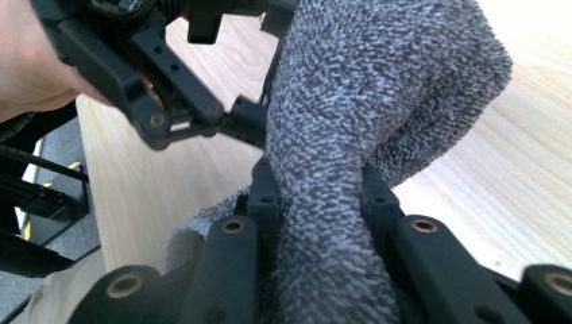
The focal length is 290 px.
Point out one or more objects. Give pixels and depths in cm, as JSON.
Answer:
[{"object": "cloth", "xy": [377, 87], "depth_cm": 8.3}]

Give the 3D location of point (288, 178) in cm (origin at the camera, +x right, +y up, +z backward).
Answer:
(0.1, -0.4, -8.2)

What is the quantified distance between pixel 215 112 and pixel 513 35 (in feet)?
0.931

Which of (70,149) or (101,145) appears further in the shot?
(70,149)

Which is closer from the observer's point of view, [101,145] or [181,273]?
[181,273]

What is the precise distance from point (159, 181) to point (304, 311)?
29.7cm

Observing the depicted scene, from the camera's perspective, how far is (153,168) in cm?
33.5

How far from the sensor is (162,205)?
306mm

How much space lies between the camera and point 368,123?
0.083m

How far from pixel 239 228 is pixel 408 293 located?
40 mm

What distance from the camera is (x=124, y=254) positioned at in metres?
0.295

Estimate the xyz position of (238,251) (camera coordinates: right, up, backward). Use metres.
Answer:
(-0.010, -0.019, -0.062)

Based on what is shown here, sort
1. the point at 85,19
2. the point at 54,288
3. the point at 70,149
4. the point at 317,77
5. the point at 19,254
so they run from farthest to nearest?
1. the point at 70,149
2. the point at 19,254
3. the point at 54,288
4. the point at 85,19
5. the point at 317,77

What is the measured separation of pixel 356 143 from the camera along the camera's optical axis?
0.268ft

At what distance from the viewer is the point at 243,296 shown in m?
0.050

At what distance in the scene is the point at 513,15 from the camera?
0.266 meters

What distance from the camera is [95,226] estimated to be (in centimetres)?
131.7

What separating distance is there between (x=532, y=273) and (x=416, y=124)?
0.194 feet
